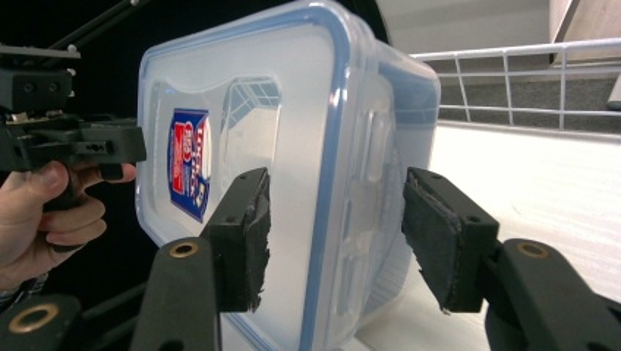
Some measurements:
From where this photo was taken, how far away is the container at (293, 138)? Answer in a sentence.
I'd say 102mm.
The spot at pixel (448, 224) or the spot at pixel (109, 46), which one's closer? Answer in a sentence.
That's the spot at pixel (448, 224).
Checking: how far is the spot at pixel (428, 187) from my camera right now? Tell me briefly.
Approximately 90mm.
